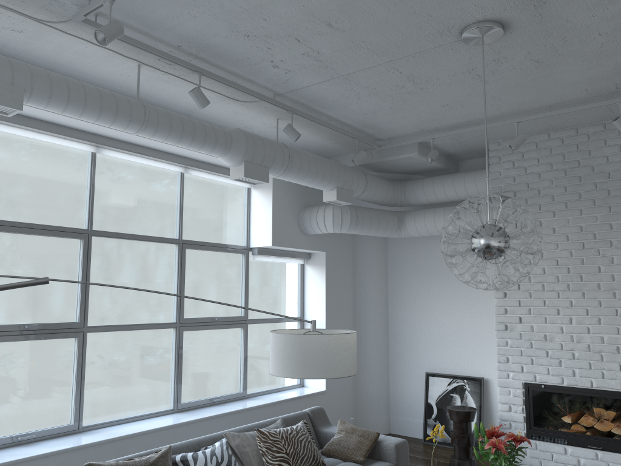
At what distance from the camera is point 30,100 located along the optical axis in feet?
10.1

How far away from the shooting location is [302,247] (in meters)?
5.95

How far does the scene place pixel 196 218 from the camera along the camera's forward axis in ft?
84.5

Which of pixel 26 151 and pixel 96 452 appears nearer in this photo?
pixel 96 452

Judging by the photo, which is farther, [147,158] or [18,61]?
[147,158]

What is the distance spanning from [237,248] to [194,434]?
187 centimetres

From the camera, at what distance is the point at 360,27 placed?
10.5 feet

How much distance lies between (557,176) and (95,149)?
414 centimetres

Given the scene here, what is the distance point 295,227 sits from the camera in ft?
19.3

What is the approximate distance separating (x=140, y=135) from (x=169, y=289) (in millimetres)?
20739

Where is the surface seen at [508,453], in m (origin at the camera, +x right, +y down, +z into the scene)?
(1.05, 1.16, 2.84)

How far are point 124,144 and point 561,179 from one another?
395 centimetres

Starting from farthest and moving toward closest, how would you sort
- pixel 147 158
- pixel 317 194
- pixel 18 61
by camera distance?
pixel 317 194
pixel 147 158
pixel 18 61

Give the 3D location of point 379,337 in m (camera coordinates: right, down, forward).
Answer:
(0.85, 1.28, 6.59)

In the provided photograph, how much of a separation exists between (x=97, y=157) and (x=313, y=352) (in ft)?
69.1

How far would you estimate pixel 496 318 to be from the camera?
17.3 ft

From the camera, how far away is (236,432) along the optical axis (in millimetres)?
3895

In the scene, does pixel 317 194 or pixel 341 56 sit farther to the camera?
pixel 317 194

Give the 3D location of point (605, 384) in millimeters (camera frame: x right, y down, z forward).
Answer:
(2554, 1310, 4655)

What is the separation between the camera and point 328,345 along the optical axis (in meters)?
2.47

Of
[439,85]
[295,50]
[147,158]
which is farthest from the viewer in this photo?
[147,158]

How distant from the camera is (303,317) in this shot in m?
6.39

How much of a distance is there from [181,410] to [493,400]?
130 inches
